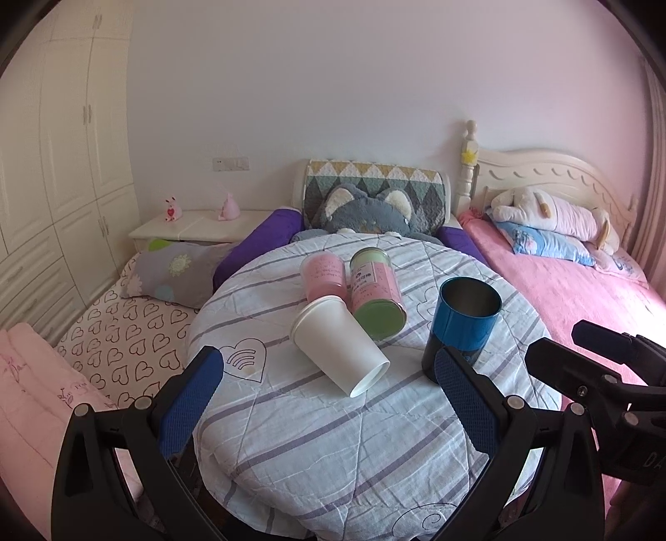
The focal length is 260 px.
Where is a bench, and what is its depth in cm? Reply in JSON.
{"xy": [333, 470], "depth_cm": 16.9}
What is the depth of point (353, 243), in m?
0.536
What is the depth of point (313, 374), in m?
0.260
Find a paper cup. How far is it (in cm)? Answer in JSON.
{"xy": [339, 346], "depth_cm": 23.3}
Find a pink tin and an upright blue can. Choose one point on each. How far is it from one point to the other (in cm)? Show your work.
Pink tin: pixel (325, 274), depth ≈ 33.9 cm
Upright blue can: pixel (462, 325), depth ≈ 19.8 cm
Gap across the image ≈ 12.8 cm
Depth gap = 33.9 - 19.8 = 14.1 cm
Total distance = sqrt(gap across the image^2 + depth gap^2) = sqrt(12.8^2 + 14.1^2) = 19.0 cm
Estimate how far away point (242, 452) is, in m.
0.181
